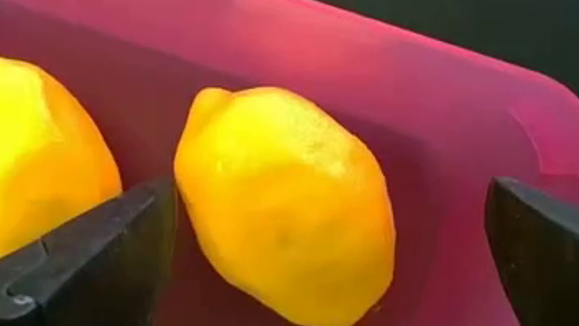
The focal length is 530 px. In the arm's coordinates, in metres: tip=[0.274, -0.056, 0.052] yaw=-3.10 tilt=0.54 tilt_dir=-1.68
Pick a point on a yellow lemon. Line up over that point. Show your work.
Yellow lemon: pixel (287, 226)
Spot straight below the gripper: (305, 203)
Gap right in the picture: about -0.003 m
Gap up in the picture: about -0.005 m
Picture right, in the arm's axes = (cos(yaw), sin(yaw)) = (cos(-3.10), sin(-3.10)) = (-0.999, -0.042)
Picture up, in the arm's axes = (-sin(yaw), cos(yaw)) = (0.042, -0.999)
Move = gap right * picture right + gap up * picture up = -0.003 * (-0.999, -0.042) + (-0.005) * (0.042, -0.999) = (0.003, 0.005) m
Goal = tip + move = (0.274, -0.056) + (0.003, 0.005) = (0.277, -0.051) m
Distance to move = sqrt(0.003^2 + 0.005^2) = 0.006 m
Lined up already (within 0.02 m)? 0.006 < 0.02, so yes
